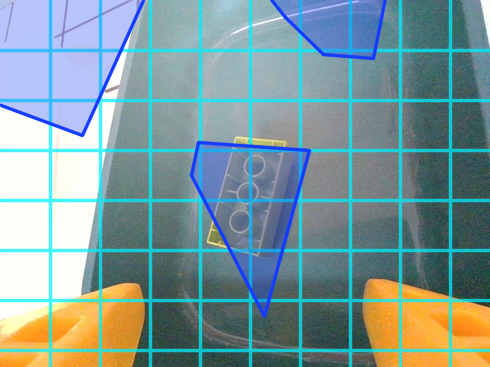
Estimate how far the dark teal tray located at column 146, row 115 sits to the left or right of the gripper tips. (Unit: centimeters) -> left by 6.0
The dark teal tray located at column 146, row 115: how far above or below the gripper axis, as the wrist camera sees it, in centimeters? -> up by 3.1
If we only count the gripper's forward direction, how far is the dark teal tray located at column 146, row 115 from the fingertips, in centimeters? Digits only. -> 10.8
